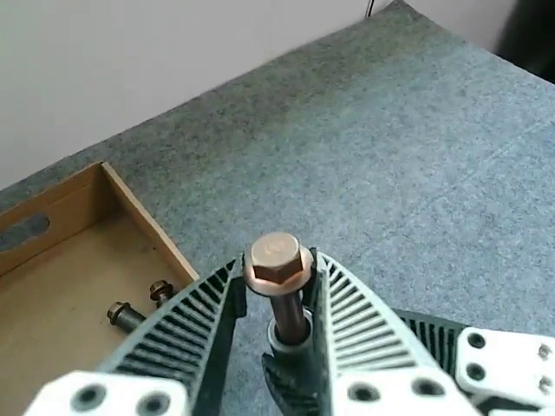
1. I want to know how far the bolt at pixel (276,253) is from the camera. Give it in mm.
Around 110 mm.
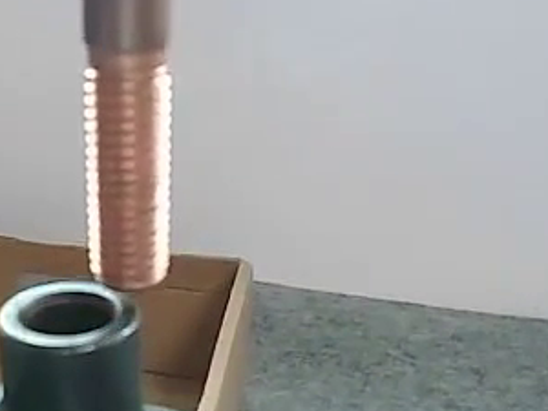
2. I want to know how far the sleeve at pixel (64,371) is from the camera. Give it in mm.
Around 94 mm.
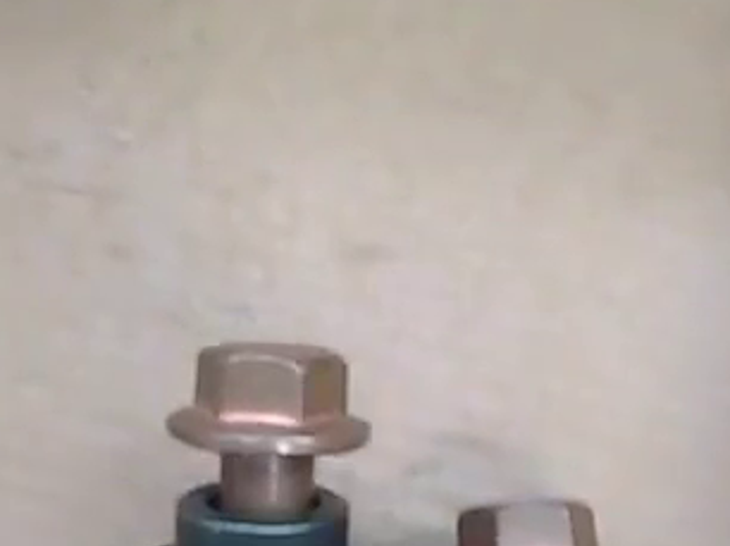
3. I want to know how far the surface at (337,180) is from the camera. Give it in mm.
Around 167 mm.
